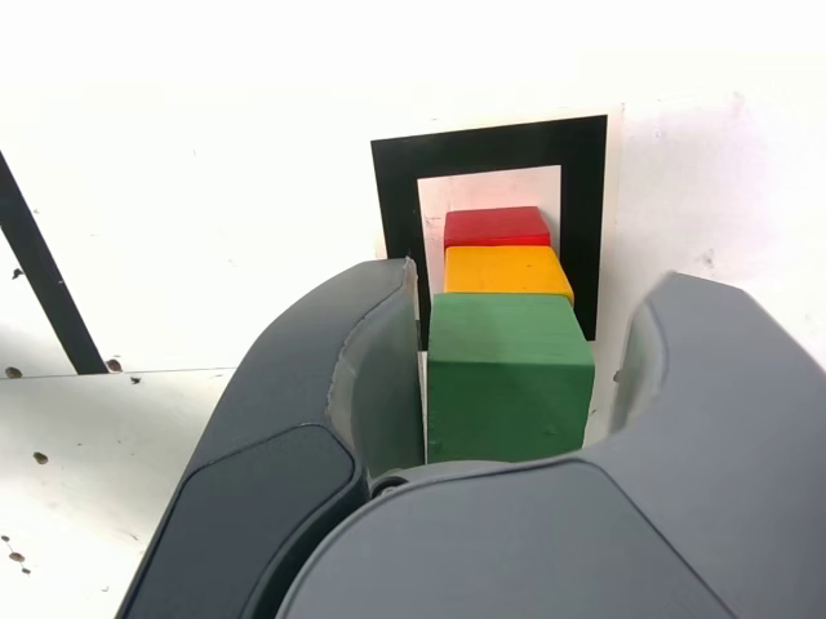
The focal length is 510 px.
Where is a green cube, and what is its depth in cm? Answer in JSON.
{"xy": [532, 368], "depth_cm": 12.2}
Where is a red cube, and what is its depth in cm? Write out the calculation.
Location: (485, 226)
Opposite edges: (445, 229), (547, 225)
Size in pixels = sqrt((547 - 445)**2 + (229 - 225)**2) = 102 px
Actual size ~ 4.0 cm
Distance = focal length * actual size / size in pixels = 510 * 4.0 / 102 = 20.0 cm
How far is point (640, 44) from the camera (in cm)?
18.9
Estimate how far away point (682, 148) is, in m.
0.20
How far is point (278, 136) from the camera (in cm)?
21.6
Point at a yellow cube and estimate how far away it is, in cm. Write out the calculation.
Location: (523, 270)
Opposite edges: (446, 264), (564, 275)
Size in pixels = sqrt((564 - 446)**2 + (275 - 264)**2) = 119 px
Actual size ~ 4.0 cm
Distance = focal length * actual size / size in pixels = 510 * 4.0 / 119 = 17.1 cm
